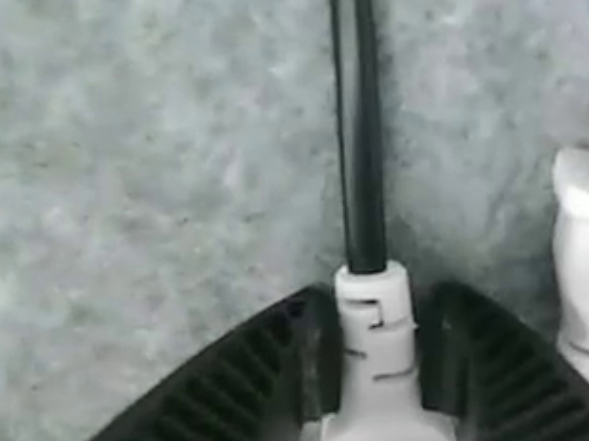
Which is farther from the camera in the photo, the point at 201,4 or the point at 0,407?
the point at 0,407

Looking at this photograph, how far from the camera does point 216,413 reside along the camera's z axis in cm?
10.3

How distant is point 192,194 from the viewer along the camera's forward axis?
116 millimetres

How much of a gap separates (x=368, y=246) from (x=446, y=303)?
0.01m

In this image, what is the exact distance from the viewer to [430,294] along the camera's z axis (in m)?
0.12

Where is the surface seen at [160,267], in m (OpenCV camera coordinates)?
(-0.018, 0.006, 0.122)

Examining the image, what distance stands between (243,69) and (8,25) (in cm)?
2.8

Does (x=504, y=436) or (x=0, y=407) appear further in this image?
(x=0, y=407)

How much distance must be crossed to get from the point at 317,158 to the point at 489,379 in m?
0.04

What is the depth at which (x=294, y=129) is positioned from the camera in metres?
0.11

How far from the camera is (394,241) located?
0.12 metres

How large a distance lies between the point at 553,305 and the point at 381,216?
3.0 cm

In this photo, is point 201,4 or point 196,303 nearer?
point 201,4

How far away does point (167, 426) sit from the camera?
101 mm

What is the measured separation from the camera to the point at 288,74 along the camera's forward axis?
10.7cm

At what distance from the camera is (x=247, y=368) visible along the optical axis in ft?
0.36

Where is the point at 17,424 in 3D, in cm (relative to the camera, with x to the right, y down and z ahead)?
(-4.1, 3.1, 13.7)
